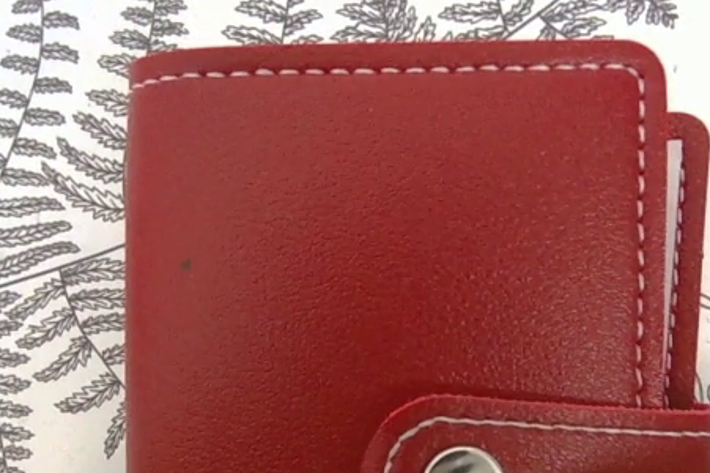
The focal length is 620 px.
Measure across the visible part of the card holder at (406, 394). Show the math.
Real size ≈ 7.6 cm
Opposite edges: (126, 366), (695, 366)
Apparent size = 695 - 126 = 569 px
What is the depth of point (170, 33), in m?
0.098
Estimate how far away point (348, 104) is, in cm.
7.3
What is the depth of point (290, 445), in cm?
7.4
